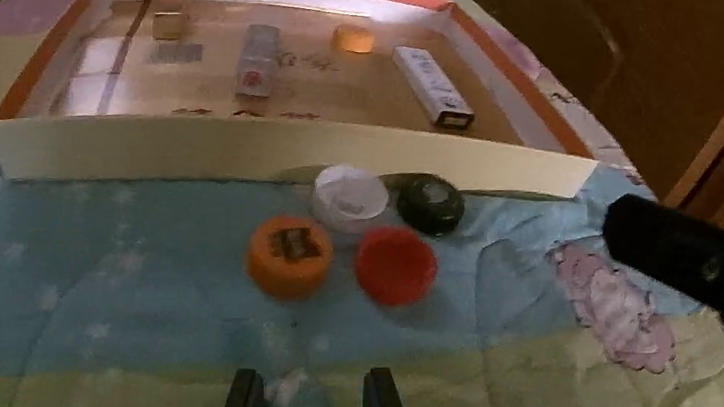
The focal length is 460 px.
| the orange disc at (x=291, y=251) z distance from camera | 16 cm |
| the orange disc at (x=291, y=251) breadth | 3 cm |
